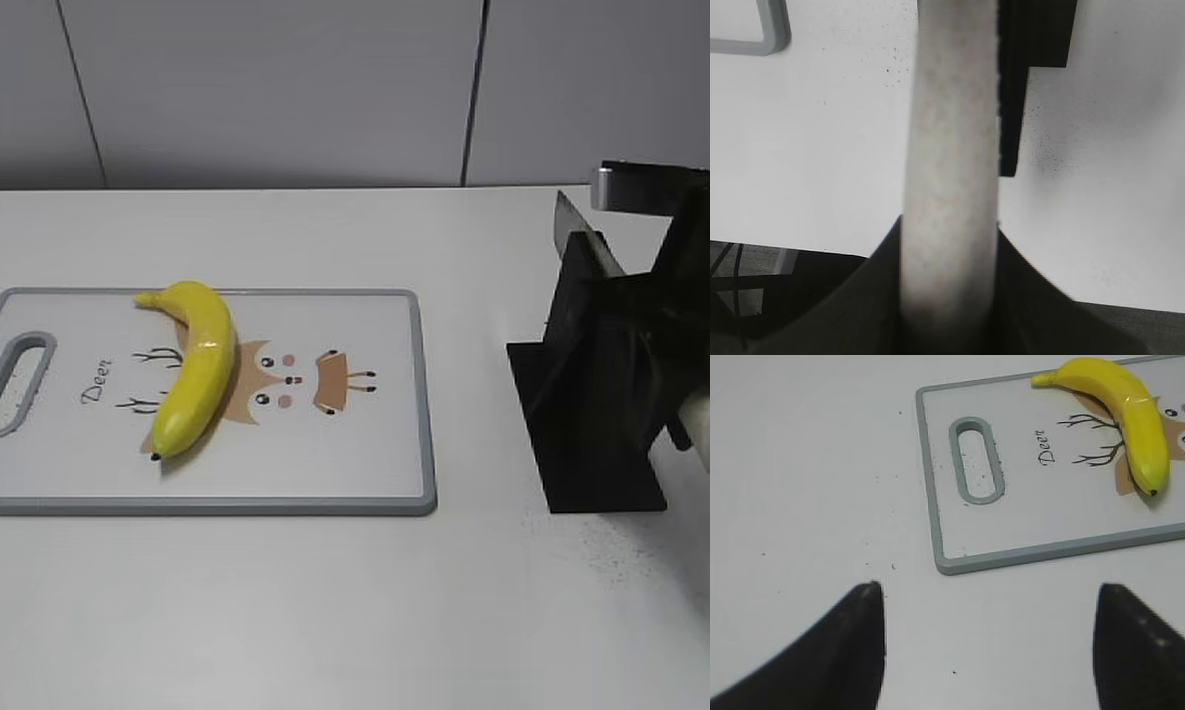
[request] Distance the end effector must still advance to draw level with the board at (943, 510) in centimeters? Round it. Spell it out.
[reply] Thirty-one centimetres.
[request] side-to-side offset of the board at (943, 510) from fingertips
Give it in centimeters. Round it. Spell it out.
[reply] Three centimetres left.
